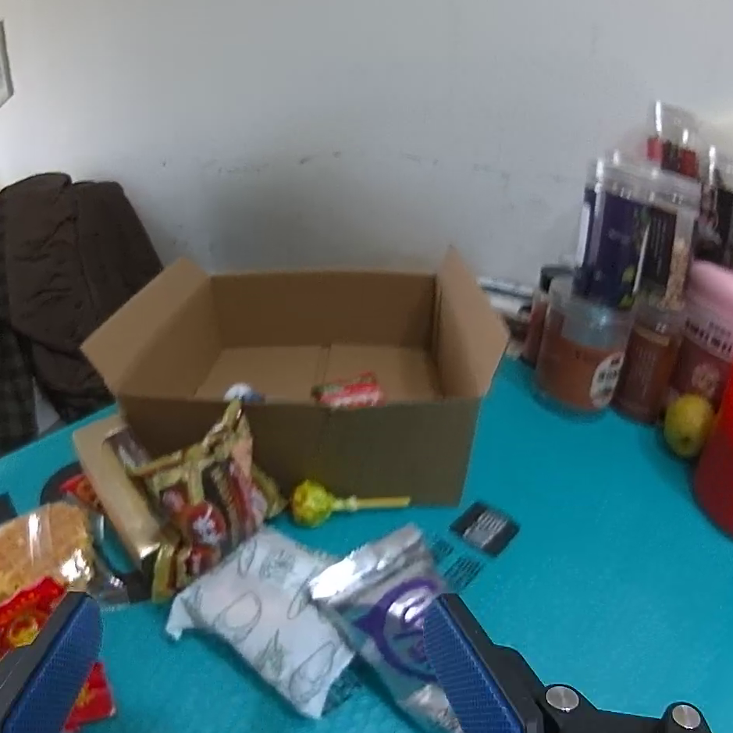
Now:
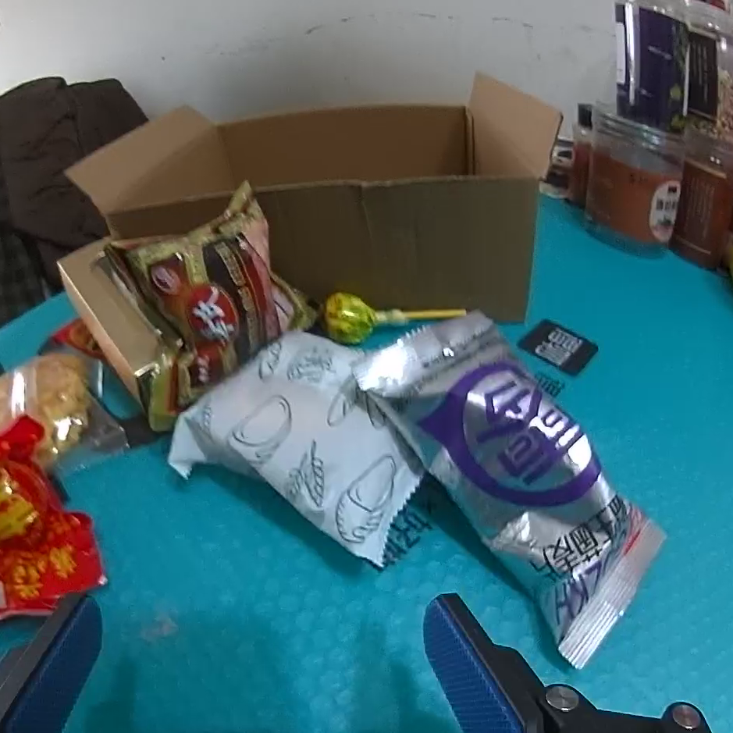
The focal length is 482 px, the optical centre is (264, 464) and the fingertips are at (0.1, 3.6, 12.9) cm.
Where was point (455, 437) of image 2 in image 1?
[378, 635]
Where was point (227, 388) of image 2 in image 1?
[213, 578]
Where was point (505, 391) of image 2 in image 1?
[417, 605]
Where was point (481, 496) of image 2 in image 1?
[395, 673]
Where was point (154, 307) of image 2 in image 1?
[160, 513]
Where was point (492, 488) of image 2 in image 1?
[403, 669]
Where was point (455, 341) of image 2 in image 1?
[388, 554]
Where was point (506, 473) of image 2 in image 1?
[413, 660]
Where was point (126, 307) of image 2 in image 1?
[133, 494]
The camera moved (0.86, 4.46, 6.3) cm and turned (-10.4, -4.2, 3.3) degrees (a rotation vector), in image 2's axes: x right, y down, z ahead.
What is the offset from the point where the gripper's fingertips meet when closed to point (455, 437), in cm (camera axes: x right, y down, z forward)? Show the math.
Match in image 1: (378, 635)
Lens distortion: too large to triangulate
Depth by eye ≈ 14.6 cm
Right of the camera ≈ 6.1 cm
Down from the camera ≈ -0.9 cm
From the fingertips = (right, down, depth) − fingertips = (6.1, -0.9, 14.6) − (0.1, 3.6, 12.9) = (6.0, -4.5, 1.7) cm
Between the fingers? no
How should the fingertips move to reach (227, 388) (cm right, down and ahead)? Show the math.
Match in image 1: (213, 578)
Lens distortion: small
With the camera's turn undone = (213, 578) rotated by (10.4, 4.2, -3.3) degrees = (253, 490)
Shift in y = 490 − 388 = 102 px
Pixels from centre = 490 − 464 = 26 px
Depth = (focal length × move down − pixels from centre × move ahead) ÷ shift = (482 × 4.46 − 26 × 6.3) ÷ 102 = (2149.72 − 163.8) ÷ 102 = 1985.92 ÷ 102 = 19.5 cm
Right of the camera = (x − centre x) × depth ÷ focal length = (227 − 264) × 19.5 ÷ 482 = -1.5 cm
Down from the camera = (y − centre y) × depth ÷ focal length = (388 − 464) × 19.5 ÷ 482 = -3.1 cm
From the fingertips = (right, down, depth) − fingertips = (-1.5, -3.1, 19.5) − (0.1, 3.6, 12.9) = (-1.6, -6.7, 6.6) cm
Between the fingers? no
